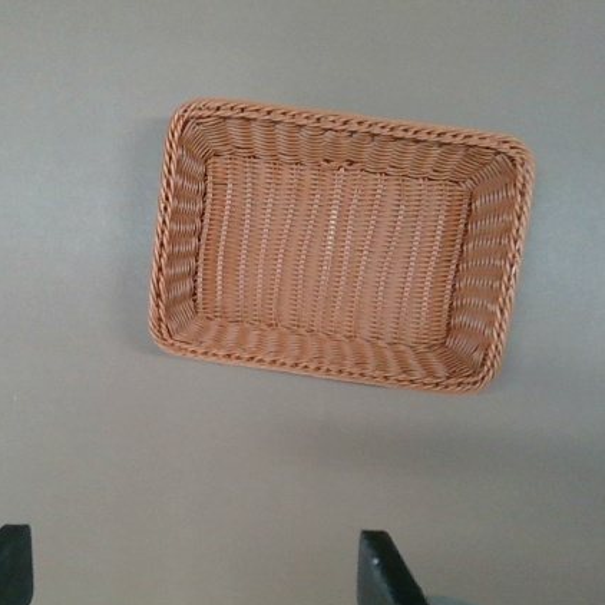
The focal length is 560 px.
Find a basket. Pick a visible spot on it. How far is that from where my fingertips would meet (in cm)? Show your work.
Where the fingertips would meet: at (196, 560), depth: about 16.4 cm
Basket: at (346, 247), depth: about 58.5 cm
Ahead = object depth - fingertip depth = 58.5 - 16.4 = 42.1 cm
Right of the fingertips: about 13.2 cm
Down from the fingertips: about -17.1 cm
Distance = sqrt(ahead^2 + right^2 + down^2) = sqrt(42.1^2 + 13.2^2 + (-17.1)^2) = 47.3 cm
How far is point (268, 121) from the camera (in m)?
0.52
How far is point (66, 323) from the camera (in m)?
0.61
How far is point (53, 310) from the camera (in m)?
0.61
